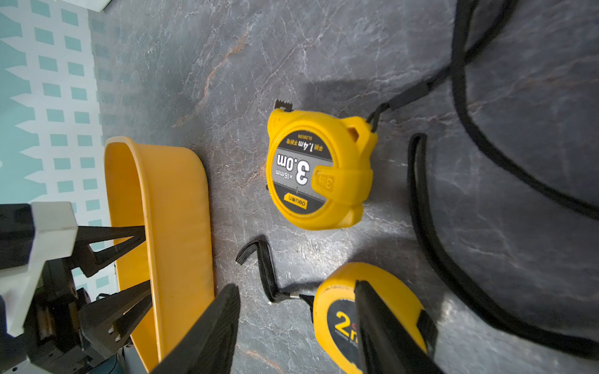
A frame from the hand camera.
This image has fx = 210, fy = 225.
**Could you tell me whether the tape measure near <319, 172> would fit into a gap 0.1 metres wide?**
yes

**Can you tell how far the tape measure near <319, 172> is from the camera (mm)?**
Roughly 100 millimetres from the viewpoint.

